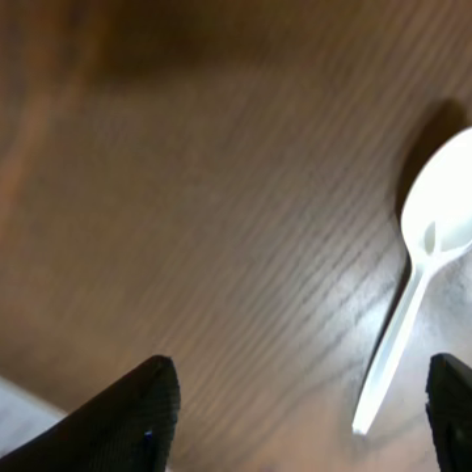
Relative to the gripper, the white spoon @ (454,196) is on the right.
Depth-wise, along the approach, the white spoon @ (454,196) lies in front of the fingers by 10 centimetres.
